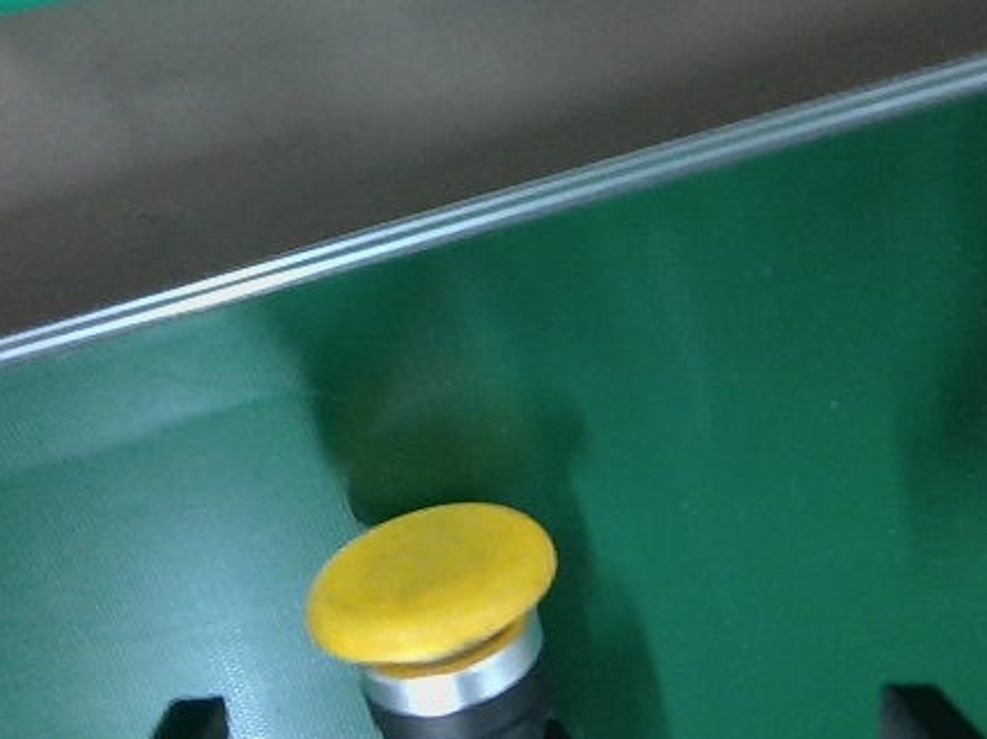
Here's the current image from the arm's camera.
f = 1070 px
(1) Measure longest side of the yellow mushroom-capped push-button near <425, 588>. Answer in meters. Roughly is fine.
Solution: 0.04 meters
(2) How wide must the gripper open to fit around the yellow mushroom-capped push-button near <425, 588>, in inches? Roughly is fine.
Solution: 1 inch
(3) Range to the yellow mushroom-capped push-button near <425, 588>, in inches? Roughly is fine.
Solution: 7 inches
